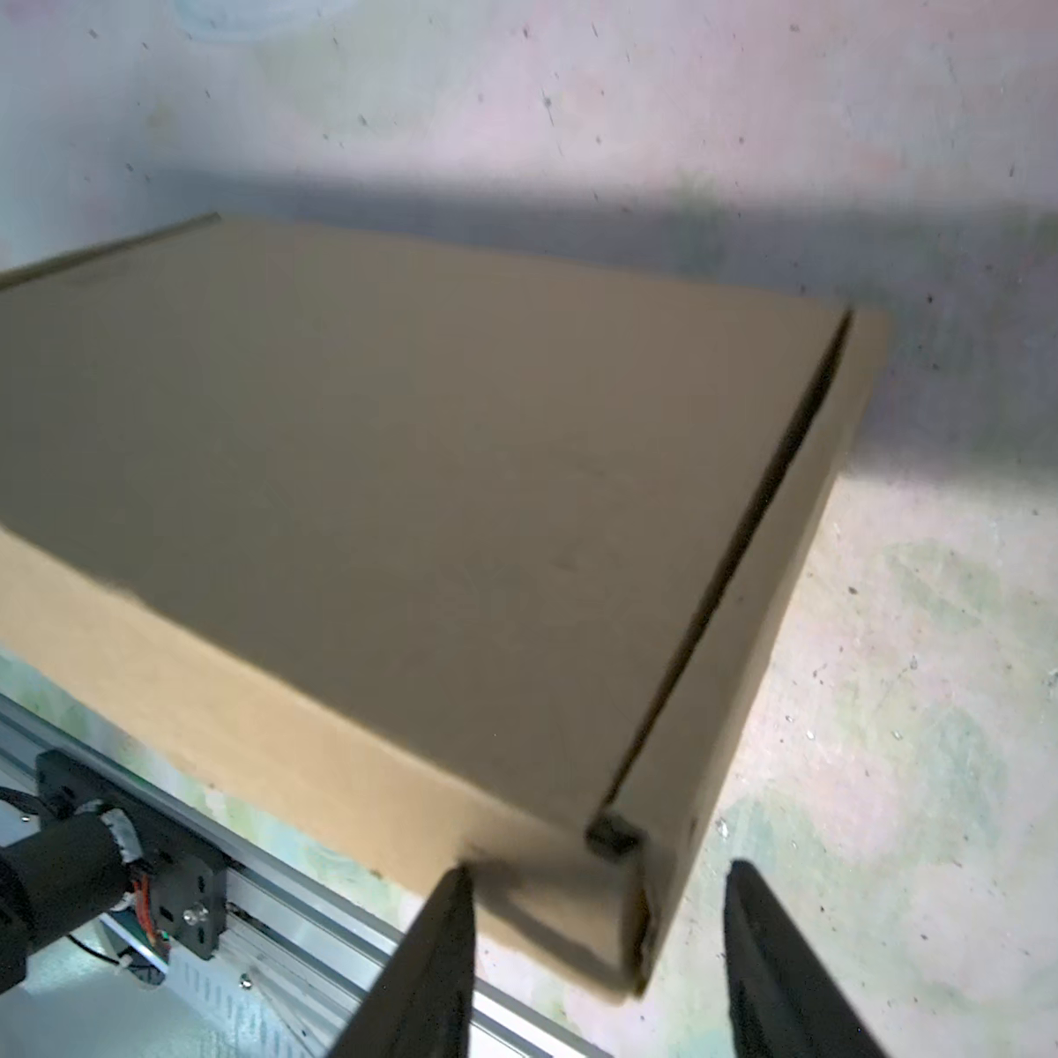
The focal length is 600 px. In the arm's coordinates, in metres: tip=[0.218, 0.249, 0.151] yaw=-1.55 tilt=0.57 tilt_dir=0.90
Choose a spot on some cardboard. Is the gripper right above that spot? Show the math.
Cardboard: at (385, 509)
Where the gripper would land: (584, 895)
Offset right in the image ≈ -0.044 m
Offset up in the image ≈ 0.056 m
Image right, in the arm's axes = (cos(yaw), sin(yaw)) = (cos(-1.55), sin(-1.55)) = (0.021, -1.000)
Image up, in the arm's axes = (-sin(yaw), cos(yaw)) = (1.000, 0.021)
Move = offset right * image right + offset up * image up = -0.044 * (0.021, -1.000) + 0.056 * (1.000, 0.021) = (0.055, 0.045) m
Goal = tip + move = (0.218, 0.249) + (0.055, 0.045) = (0.273, 0.294) m
Distance to move = sqrt(0.055^2 + 0.045^2) = 0.071 m
Lined up (within 0.02 m)? 0.071 >= 0.02, so no
